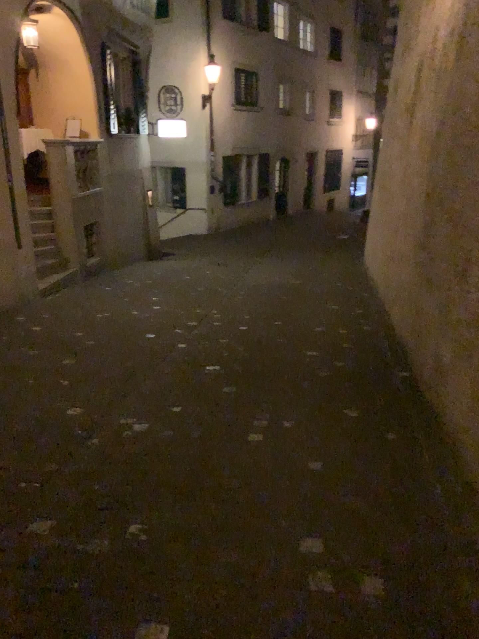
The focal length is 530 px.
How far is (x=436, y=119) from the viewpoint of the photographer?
388 centimetres

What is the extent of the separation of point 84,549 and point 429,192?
3.24 meters

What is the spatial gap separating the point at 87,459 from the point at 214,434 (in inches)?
29.3

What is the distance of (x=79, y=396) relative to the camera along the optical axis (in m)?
3.77

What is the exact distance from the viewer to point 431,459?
2.80 metres

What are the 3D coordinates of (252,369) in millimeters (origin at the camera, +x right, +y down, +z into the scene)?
(113, 476, 4406)

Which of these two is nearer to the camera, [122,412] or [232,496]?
[232,496]

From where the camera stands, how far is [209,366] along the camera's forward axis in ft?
14.7

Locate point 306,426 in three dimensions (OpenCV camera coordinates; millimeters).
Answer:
(423, 707, 3258)

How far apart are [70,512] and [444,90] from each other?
3.55 metres

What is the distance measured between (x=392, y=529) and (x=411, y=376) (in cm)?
202

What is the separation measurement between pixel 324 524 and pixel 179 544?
62cm

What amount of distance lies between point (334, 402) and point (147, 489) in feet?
5.23

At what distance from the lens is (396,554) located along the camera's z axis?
80.5 inches

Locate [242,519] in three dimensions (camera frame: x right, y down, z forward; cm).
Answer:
(2, 90, 229)

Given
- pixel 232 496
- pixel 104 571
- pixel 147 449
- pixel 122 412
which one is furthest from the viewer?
pixel 122 412

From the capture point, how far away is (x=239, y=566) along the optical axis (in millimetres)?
1980

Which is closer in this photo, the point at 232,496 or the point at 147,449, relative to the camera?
the point at 232,496

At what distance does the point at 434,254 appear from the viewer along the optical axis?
3.47 meters

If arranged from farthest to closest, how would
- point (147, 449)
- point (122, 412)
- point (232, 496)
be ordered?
point (122, 412), point (147, 449), point (232, 496)

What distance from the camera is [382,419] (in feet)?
11.0

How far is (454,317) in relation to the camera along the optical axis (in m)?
2.88
